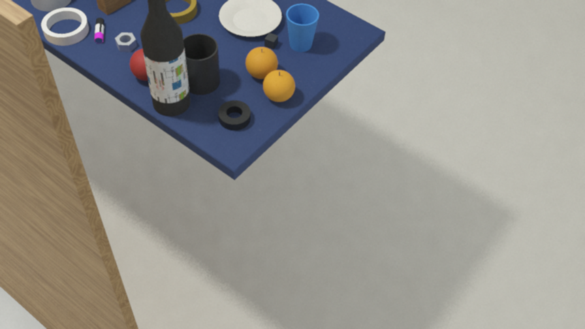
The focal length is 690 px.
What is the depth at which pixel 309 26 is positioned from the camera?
1440mm

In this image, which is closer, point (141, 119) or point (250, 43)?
point (250, 43)

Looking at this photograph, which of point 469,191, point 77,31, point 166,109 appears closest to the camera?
point 166,109

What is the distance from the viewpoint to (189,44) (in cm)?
139.8

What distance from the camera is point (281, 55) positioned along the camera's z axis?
149.8 cm

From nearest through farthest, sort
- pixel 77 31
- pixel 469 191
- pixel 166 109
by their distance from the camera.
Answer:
1. pixel 166 109
2. pixel 77 31
3. pixel 469 191

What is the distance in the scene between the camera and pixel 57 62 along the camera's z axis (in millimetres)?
2657

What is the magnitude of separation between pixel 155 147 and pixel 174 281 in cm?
53.6

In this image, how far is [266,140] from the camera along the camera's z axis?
1353 mm

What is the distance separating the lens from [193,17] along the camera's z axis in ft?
5.116

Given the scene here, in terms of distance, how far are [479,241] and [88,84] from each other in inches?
60.00

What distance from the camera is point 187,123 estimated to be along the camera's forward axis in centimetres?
137.0

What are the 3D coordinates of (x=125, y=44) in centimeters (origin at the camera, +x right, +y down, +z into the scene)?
(-35.7, -25.7, 147.1)

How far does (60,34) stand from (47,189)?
0.579m

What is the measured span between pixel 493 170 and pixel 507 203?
14.0 cm

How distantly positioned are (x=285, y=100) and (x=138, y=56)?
31.1cm

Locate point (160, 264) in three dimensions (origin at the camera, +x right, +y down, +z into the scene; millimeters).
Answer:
(-412, 312, 2146)

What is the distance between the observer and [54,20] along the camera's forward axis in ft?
5.009

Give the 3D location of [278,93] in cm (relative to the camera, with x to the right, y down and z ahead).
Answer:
(-2.8, -14.1, 137.4)

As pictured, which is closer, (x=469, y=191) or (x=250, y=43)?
(x=250, y=43)

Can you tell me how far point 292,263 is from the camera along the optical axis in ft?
7.108

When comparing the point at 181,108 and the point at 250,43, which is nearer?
the point at 181,108

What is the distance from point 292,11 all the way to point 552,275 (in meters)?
1.276
